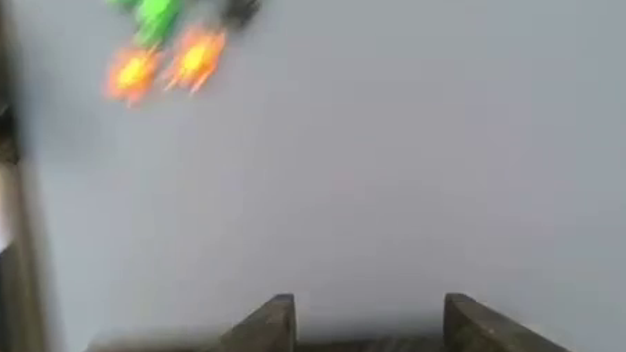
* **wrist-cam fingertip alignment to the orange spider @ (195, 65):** left: 8.2 centimeters and up: 5.8 centimeters
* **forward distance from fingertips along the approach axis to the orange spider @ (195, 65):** 16.1 centimeters
